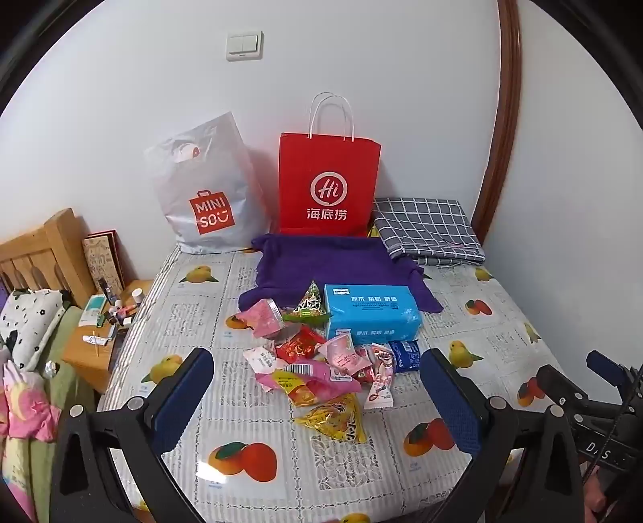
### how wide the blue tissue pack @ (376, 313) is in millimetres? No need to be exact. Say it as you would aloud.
ninety-eight millimetres

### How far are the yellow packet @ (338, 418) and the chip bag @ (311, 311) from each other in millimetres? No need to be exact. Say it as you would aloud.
one hundred sixty-five millimetres

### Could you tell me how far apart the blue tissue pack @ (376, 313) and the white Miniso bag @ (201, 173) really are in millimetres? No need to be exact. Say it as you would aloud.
four hundred twenty-five millimetres

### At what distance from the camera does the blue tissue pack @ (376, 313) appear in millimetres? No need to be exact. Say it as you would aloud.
three hundred seventy-five millimetres

